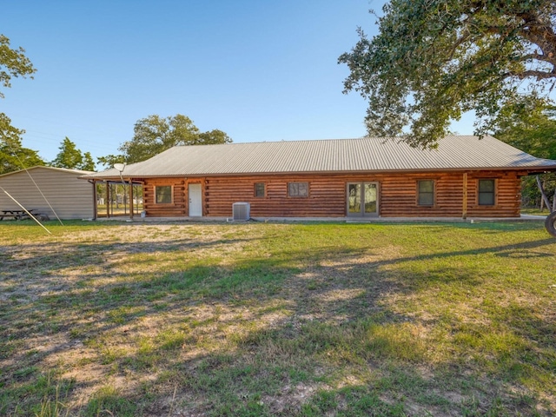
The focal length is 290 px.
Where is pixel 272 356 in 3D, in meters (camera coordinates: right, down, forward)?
(-0.05, 1.31, 2.58)

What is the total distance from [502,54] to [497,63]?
0.24 meters

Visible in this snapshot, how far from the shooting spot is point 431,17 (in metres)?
4.13

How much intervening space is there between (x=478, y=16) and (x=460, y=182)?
12.1m

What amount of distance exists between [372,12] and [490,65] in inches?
100

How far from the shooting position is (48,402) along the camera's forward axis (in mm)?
1956

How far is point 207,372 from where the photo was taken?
236 cm

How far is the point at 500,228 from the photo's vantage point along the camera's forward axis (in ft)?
36.4

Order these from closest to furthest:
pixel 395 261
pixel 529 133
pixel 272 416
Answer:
pixel 272 416
pixel 395 261
pixel 529 133

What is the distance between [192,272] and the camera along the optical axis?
5496 mm

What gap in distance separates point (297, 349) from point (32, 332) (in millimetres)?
2839

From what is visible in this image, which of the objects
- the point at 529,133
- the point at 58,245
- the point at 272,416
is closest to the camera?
the point at 272,416

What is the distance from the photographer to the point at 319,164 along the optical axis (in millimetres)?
16203

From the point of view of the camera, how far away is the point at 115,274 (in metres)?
5.46

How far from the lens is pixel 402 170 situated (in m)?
14.4

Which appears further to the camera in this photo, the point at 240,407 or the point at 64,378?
the point at 64,378

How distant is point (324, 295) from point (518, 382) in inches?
92.1

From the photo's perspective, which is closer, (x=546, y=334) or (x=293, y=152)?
(x=546, y=334)

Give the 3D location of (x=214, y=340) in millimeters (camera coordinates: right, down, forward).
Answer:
(-644, 1327, 2932)

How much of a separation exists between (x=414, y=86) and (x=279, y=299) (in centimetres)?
528

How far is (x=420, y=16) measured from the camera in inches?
167

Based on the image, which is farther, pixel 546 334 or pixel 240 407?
pixel 546 334

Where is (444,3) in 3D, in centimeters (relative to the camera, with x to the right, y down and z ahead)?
(225, -278, 393)
